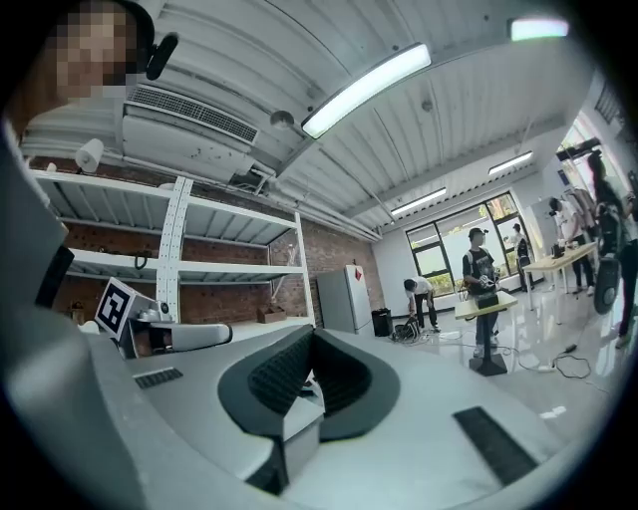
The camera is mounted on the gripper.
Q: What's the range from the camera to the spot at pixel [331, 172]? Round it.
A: roughly 2.1m
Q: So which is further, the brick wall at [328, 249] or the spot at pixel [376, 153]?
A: the brick wall at [328, 249]
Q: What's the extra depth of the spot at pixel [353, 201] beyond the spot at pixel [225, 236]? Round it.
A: roughly 1.6m
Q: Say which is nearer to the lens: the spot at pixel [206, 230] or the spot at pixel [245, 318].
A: the spot at pixel [206, 230]
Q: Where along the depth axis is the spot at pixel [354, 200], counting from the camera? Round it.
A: roughly 2.9m
